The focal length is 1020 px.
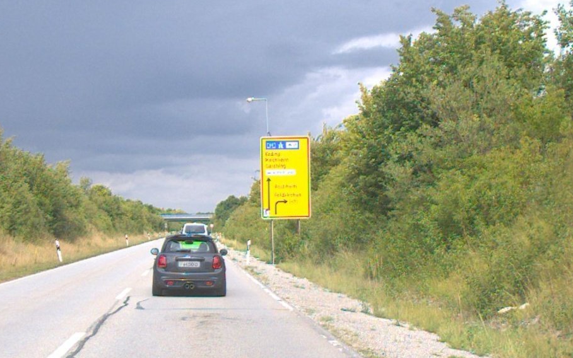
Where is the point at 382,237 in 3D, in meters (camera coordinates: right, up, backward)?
(2.82, -1.63, -30.16)

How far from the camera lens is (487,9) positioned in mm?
36594

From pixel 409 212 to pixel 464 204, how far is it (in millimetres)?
5083

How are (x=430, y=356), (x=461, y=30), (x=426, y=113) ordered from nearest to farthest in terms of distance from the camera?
(x=430, y=356), (x=426, y=113), (x=461, y=30)

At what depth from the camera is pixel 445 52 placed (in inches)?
1385

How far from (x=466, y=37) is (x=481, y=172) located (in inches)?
328

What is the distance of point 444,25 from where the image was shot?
1417 inches

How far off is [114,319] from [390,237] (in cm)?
1391

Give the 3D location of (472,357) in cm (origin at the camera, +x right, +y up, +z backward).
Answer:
(247, -227, -1368)

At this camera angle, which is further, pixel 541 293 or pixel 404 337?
pixel 541 293

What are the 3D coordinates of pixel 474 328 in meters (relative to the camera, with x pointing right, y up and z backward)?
(3.00, -2.29, -16.47)

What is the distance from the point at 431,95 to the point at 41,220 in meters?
42.5

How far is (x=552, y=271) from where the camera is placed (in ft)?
64.2

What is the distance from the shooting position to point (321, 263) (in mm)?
42356

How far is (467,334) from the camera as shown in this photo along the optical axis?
635 inches

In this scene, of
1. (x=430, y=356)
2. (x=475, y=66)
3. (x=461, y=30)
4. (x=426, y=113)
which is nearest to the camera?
(x=430, y=356)

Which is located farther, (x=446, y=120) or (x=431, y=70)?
(x=431, y=70)

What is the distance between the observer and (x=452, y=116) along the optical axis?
99.0ft

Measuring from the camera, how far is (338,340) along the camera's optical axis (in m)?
14.3

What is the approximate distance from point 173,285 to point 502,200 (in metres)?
8.16

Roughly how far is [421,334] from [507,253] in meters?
5.92

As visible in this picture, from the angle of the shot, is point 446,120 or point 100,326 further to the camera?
point 446,120

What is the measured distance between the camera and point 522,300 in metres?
19.3
